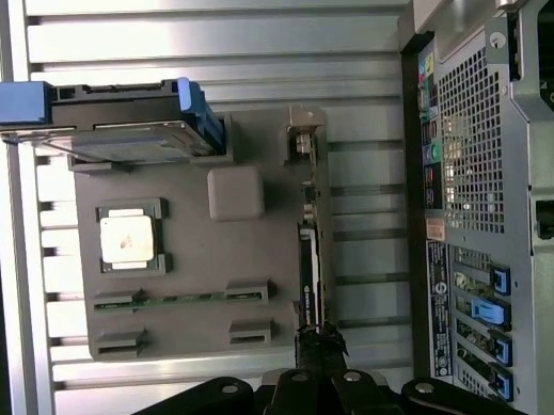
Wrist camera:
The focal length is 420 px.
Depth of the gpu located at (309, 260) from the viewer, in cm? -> Approximately 29.2 centimeters.
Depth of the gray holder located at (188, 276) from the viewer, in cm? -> Approximately 36.8 centimeters.
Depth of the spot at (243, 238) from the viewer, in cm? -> Approximately 36.8 centimeters.
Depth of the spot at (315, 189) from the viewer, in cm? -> Approximately 29.0 centimeters.
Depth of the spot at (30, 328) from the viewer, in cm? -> Approximately 37.9 centimeters.
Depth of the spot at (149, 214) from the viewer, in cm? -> Approximately 35.6 centimeters.
